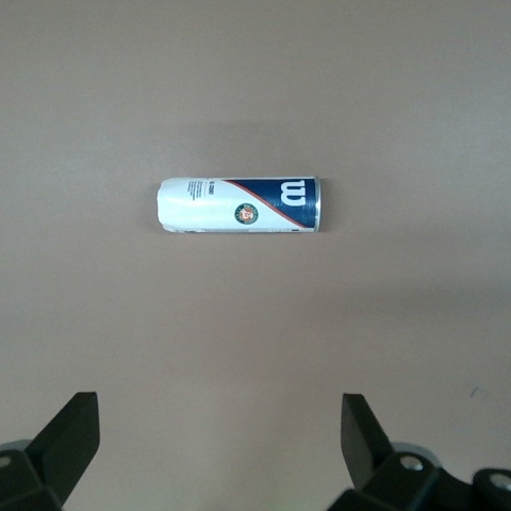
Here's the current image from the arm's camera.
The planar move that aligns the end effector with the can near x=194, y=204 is six centimetres left and ten centimetres up.
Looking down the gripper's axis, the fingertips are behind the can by thirty-eight centimetres.
